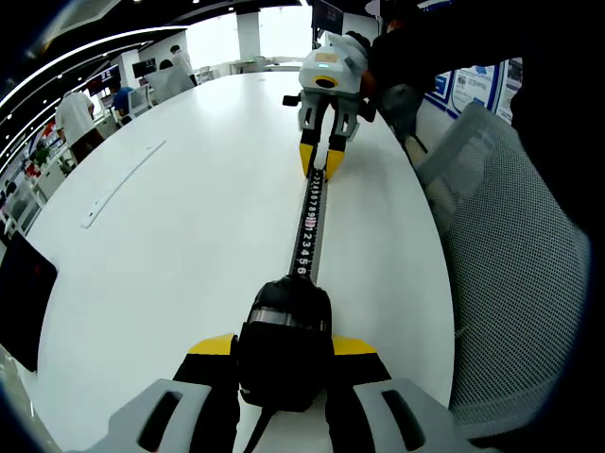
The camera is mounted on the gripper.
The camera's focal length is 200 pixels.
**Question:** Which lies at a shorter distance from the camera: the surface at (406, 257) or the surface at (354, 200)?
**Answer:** The surface at (406, 257) is nearer.

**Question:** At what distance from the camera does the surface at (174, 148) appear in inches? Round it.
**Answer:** Roughly 15 inches from the viewpoint.

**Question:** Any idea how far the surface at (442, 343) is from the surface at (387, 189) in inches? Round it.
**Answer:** ~9 inches

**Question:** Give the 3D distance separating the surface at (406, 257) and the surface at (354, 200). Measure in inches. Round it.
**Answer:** Just about 4 inches.

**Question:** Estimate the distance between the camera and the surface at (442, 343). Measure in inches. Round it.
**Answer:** That's 6 inches.

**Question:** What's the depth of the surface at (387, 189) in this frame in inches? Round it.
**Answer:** 11 inches from the camera.

